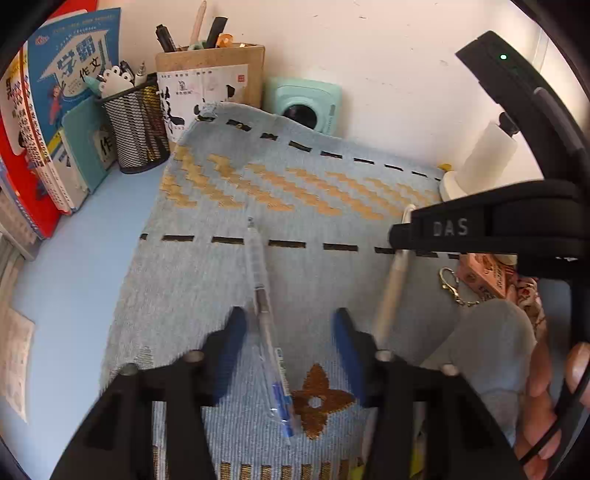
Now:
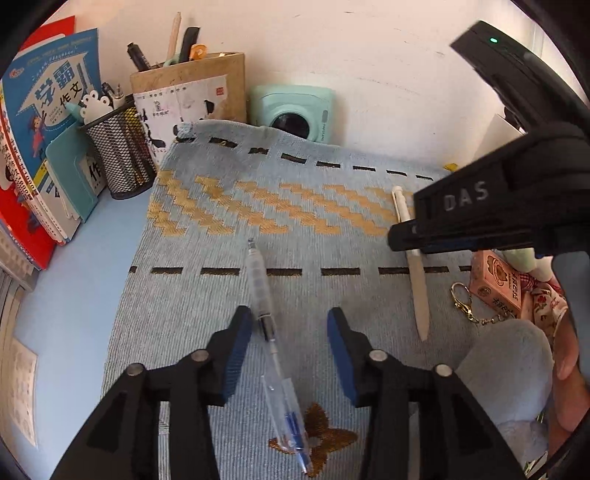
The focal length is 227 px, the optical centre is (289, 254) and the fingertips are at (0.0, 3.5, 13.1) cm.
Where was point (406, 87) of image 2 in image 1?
[410, 90]
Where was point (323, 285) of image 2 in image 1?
[324, 257]
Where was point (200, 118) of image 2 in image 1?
[220, 101]
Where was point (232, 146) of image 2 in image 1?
[246, 130]
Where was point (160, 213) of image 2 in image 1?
[173, 187]
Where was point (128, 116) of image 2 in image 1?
[146, 94]
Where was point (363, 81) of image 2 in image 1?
[369, 81]
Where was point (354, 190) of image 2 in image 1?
[354, 179]
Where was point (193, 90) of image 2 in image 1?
[217, 74]
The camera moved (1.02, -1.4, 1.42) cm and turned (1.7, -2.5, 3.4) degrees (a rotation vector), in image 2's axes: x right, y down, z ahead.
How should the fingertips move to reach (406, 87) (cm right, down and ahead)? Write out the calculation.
Same point in image 1: (410, 90)
Lens distortion: too large to triangulate
Depth by eye ≈ 16.7 cm
Right of the camera ≈ 12.5 cm
Down from the camera ≈ -17.6 cm
Offset = (right, down, depth) - fingertips = (12.5, -17.6, 16.7) - (0.0, 3.5, 13.1) = (12.5, -21.1, 3.6) cm
Is that point where the fingertips would close? no
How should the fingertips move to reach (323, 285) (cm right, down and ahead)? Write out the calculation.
Same point in image 1: (324, 257)
Lens distortion: small
Corrected for the turn = (324, 257) rotated by (-1.7, 2.5, -3.4) degrees = (335, 261)
Parallax in y = 261 - 285 = -24 px
Pixels from centre = 261 - 254 = 7 px
Depth = (focal length × move down - pixels from centre × move ahead) / parallax = (227 × (-1.4) - 7 × 1.42) / (-24) = (-317.8 - 9.94) / (-24) = -327.74 / (-24) = 13.7 cm
Right of the camera = (x - centre x) × depth / focal length = (323 - 289) × 13.7 / 227 = 2.1 cm
Down from the camera = (y - centre y) × depth / focal length = (285 - 254) × 13.7 / 227 = 1.9 cm
Offset = (right, down, depth) - fingertips = (2.1, 1.9, 13.7) - (0.0, 3.5, 13.1) = (2.1, -1.6, 0.6) cm
Is that point where the fingertips would close? maybe
